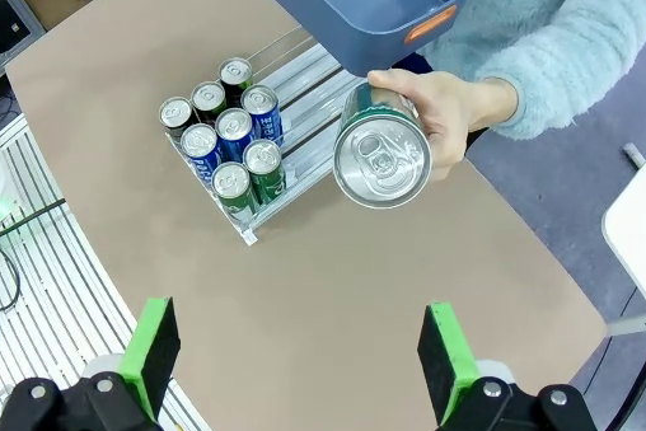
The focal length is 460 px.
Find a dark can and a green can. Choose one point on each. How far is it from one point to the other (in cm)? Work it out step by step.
Dark can: at (200, 140), depth ~ 62.4 cm
Green can: at (262, 154), depth ~ 61.3 cm
Difference across the image ~ 9.0 cm
Depth difference = 62.4 - 61.3 = 1.1 cm
Distance = sqrt(difference across the image**2 + depth difference**2) = sqrt(9.0**2 + 1.1**2) = 9.1 cm
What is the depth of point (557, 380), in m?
0.606
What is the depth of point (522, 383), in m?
0.611
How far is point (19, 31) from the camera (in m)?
1.776
